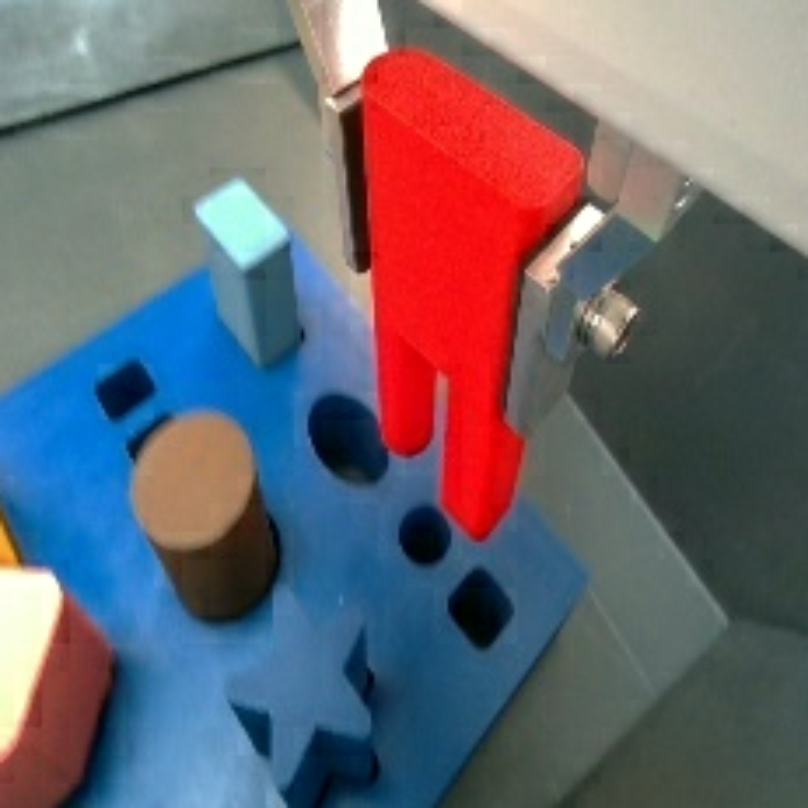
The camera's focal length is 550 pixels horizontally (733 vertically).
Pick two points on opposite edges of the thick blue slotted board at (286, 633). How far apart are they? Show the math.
Real size ≈ 22.6 cm
Opposite edges: (55, 369), (432, 801)
Apparent size = √((432 − 55)² + (801 − 369)²) = 573 px
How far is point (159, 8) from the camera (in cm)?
44.9
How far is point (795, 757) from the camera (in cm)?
20.6
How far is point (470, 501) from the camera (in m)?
0.171
